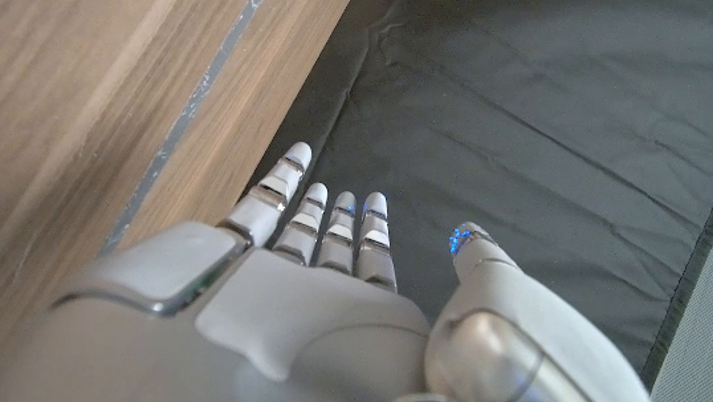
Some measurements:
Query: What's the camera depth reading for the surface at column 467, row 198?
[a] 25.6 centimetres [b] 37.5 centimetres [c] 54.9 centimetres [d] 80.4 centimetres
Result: c
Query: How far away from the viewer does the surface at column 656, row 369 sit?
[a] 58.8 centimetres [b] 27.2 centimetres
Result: a
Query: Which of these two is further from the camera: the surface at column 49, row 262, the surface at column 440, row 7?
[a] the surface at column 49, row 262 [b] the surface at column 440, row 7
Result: b
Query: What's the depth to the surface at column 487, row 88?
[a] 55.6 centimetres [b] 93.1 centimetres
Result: a
